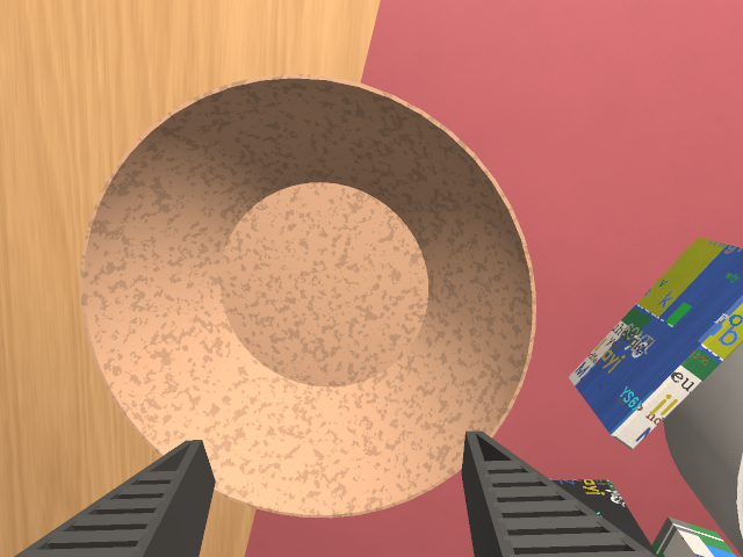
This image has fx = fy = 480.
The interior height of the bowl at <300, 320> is 35 mm.
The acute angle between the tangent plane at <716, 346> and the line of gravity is 89°.
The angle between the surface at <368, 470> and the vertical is 36°.
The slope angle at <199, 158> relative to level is 52°.
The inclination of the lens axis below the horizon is 76°.
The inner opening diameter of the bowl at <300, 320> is 130 mm.
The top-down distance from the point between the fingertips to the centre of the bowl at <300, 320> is 24 mm.
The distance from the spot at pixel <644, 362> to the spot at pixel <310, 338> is 109 mm.
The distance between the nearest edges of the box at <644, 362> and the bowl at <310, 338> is 29 mm.
